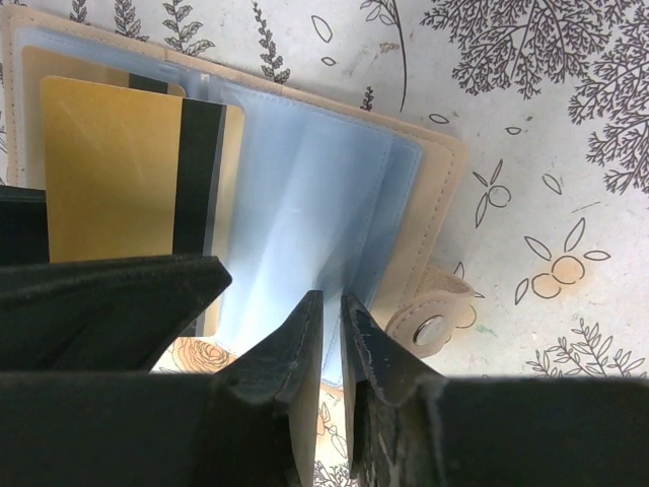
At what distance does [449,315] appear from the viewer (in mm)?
146

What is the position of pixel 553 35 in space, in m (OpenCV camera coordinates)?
(0.061, -0.055, 0.115)

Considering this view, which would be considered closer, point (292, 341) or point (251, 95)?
point (292, 341)

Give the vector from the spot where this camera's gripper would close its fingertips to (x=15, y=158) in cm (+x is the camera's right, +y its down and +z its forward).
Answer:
(-12.6, -5.4, 2.8)

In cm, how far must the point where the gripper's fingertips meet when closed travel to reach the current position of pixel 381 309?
1.8

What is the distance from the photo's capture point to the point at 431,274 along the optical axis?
14.4cm

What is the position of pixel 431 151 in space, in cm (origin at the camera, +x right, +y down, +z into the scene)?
(3.2, -2.8, 13.2)

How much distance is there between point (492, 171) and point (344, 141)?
0.045 meters

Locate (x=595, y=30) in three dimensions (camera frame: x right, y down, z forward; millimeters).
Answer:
(70, -55, 112)

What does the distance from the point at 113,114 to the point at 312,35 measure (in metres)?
0.062

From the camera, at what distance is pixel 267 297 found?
0.160 metres

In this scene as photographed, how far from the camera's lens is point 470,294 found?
14.3cm

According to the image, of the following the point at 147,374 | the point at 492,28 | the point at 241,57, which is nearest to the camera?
the point at 147,374

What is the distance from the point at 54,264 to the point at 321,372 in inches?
3.95

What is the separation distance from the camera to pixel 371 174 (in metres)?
0.136

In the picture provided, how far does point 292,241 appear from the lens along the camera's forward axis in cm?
15.0

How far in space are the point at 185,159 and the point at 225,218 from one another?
2.5 centimetres

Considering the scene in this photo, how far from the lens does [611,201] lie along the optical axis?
12.3 cm

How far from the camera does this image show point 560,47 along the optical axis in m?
0.115

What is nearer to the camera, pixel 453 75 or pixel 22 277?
pixel 22 277

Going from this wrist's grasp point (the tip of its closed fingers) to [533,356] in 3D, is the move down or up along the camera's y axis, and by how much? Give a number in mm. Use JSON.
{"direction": "down", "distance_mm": 18}

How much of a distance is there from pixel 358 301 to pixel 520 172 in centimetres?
6.1

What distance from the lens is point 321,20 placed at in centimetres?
12.9

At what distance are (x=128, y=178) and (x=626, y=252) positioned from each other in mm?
148

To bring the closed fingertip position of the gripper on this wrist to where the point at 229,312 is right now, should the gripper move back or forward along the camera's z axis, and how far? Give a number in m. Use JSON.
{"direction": "forward", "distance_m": 0.019}

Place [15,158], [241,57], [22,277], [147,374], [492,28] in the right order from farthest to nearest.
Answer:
[15,158] > [241,57] > [492,28] > [22,277] > [147,374]
